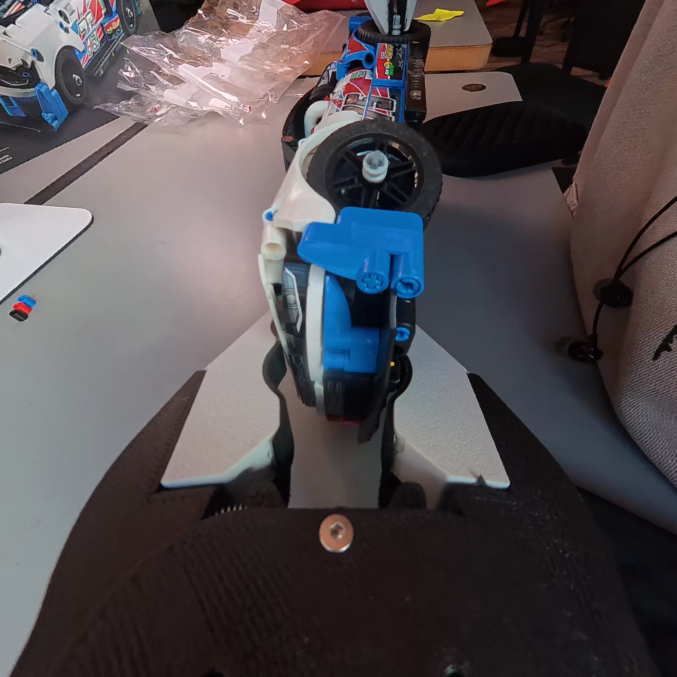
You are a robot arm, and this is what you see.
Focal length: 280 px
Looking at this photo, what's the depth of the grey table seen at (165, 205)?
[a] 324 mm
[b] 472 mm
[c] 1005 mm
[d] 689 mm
[a]

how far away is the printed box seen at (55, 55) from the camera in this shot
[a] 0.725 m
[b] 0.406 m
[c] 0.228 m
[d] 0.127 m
[b]

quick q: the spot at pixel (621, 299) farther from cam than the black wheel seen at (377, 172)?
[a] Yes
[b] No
[a]

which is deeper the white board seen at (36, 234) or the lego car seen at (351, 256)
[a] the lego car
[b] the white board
[b]

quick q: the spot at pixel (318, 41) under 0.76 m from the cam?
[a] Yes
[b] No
[a]

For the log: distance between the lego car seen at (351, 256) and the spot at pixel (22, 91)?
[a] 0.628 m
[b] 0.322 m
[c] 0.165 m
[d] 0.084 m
[a]

